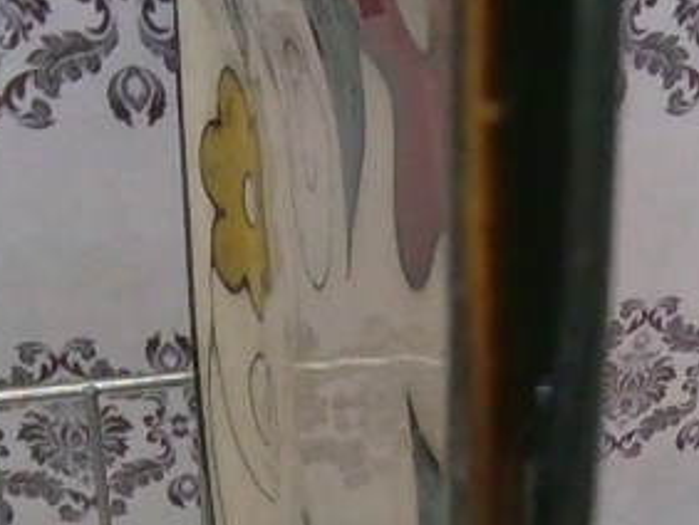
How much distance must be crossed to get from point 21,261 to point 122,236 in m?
0.026

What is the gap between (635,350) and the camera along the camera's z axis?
12.35 inches

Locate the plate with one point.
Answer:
(529,290)

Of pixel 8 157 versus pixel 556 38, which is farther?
pixel 8 157

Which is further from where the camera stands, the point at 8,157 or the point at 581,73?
the point at 8,157

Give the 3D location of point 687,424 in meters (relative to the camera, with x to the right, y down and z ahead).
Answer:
(0.122, 0.058, 0.336)

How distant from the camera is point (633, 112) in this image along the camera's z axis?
0.873ft

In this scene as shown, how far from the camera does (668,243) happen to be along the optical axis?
0.958 feet

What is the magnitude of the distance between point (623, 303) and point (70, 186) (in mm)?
164

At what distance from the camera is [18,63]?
0.783ft

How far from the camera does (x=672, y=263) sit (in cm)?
29.6

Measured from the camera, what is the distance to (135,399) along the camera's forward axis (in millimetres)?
295

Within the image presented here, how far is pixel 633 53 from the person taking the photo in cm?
25.6

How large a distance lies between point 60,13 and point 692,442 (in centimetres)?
24.7

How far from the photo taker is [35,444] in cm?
29.8

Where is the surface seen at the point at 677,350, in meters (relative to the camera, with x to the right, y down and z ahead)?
(0.110, 0.029, 0.316)
